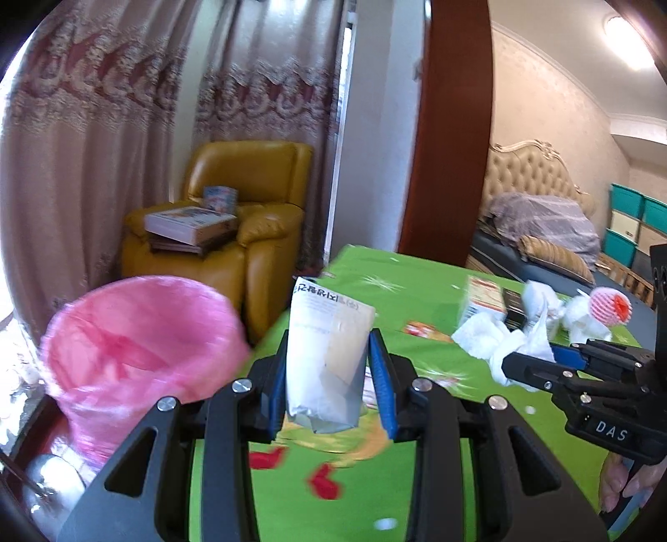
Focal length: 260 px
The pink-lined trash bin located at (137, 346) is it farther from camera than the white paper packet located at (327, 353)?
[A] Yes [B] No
[A]

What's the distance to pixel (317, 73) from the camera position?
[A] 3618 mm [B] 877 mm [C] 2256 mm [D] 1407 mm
[D]

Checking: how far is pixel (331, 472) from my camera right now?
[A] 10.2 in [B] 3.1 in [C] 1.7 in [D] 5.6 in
[D]

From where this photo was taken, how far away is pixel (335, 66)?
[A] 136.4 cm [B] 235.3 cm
[A]

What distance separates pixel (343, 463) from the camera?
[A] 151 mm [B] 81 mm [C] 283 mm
[A]

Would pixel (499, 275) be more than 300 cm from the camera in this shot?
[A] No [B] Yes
[A]

